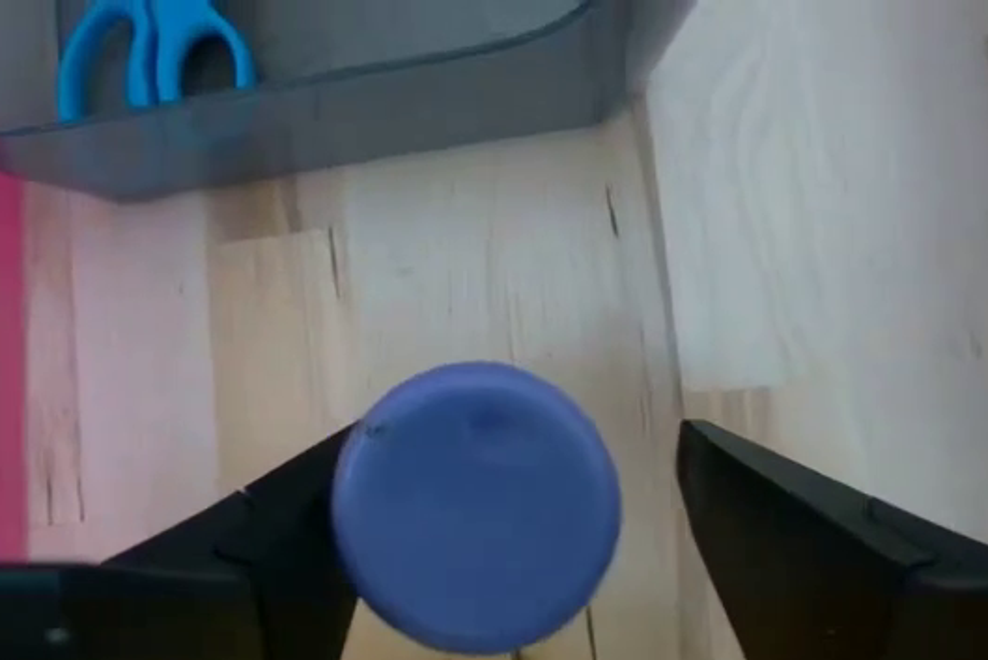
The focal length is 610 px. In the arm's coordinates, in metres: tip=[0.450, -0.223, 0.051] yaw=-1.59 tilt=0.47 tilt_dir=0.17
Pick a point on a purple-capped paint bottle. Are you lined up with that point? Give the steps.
Purple-capped paint bottle: at (477, 509)
Going straight down, the gripper lands at: (535, 443)
Offset right in the image ≈ -0.007 m
Offset up in the image ≈ -0.004 m
Image right, in the arm's axes = (cos(yaw), sin(yaw)) = (cos(-1.59), sin(-1.59)) = (-0.019, -1.000)
Image up, in the arm's axes = (-sin(yaw), cos(yaw)) = (1.000, -0.019)
Move = offset right * image right + offset up * image up = -0.007 * (-0.019, -1.000) + (-0.004) * (1.000, -0.019) = (-0.004, 0.007) m
Goal = tip + move = (0.450, -0.223) + (-0.004, 0.007) = (0.446, -0.216) m
Distance to move = sqrt((-0.004)^2 + 0.007^2) = 0.008 m
Lined up (within 0.02 m)? 0.008 < 0.02, so yes
